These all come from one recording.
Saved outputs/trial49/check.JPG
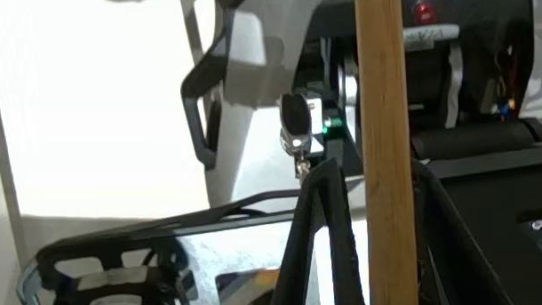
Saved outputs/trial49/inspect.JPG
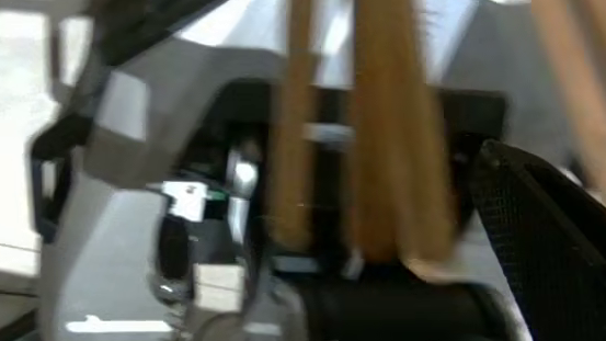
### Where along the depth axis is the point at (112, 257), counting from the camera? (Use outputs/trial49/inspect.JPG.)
The depth of the point at (112, 257) is 72.8 centimetres.

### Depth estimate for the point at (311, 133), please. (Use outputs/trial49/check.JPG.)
From the lens, the point at (311, 133) is about 51.8 centimetres away.

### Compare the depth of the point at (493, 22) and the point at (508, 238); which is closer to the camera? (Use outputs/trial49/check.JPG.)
Of the point at (493, 22) and the point at (508, 238), nearest the camera position is the point at (508, 238).

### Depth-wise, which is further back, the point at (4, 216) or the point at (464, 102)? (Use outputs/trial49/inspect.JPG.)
Given the point at (4, 216) and the point at (464, 102), the farther one from the lens is the point at (4, 216).

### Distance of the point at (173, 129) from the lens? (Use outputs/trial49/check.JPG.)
As far as I can tell, the point at (173, 129) is 104.4 centimetres from the camera.

